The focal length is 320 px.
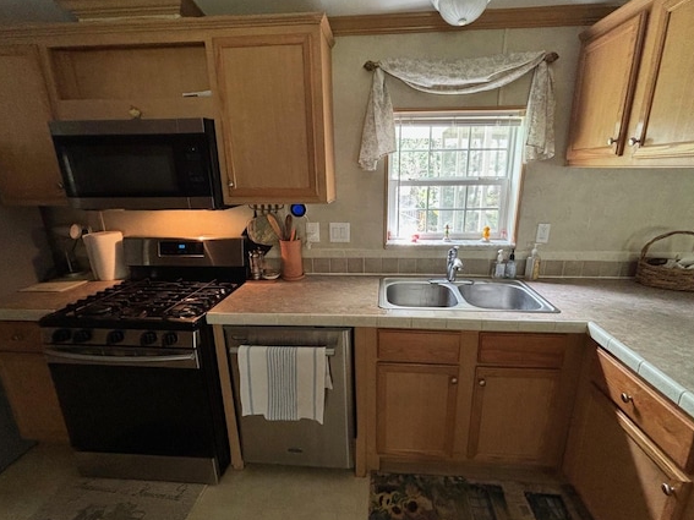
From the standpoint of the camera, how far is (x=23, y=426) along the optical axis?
6.11ft

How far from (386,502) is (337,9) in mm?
2449

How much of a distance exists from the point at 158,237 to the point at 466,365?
1.90 m

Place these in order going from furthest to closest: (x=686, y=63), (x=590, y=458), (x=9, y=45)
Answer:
(x=9, y=45), (x=590, y=458), (x=686, y=63)

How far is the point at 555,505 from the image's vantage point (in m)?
1.49

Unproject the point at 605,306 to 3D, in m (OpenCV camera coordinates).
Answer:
(1.21, 0.22, 1.44)

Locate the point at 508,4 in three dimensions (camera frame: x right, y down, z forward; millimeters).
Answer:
(795, -1253, 1525)

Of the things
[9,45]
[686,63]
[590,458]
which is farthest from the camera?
[9,45]

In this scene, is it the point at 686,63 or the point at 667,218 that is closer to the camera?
the point at 686,63

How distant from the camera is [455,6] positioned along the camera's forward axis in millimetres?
1323

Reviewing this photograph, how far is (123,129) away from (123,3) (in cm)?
56

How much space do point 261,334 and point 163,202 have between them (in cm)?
81

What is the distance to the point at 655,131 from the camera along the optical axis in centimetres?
118

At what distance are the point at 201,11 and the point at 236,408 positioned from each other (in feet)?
6.62

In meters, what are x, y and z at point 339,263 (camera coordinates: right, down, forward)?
(-0.04, 0.02, 2.03)

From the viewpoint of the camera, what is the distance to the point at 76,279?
2.04 metres

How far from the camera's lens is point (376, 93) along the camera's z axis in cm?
174

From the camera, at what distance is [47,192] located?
5.80 ft

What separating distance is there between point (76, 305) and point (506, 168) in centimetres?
241

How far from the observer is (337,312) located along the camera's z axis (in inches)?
58.2

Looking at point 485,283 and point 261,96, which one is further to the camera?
point 485,283

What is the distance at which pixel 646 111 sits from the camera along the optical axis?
1214mm
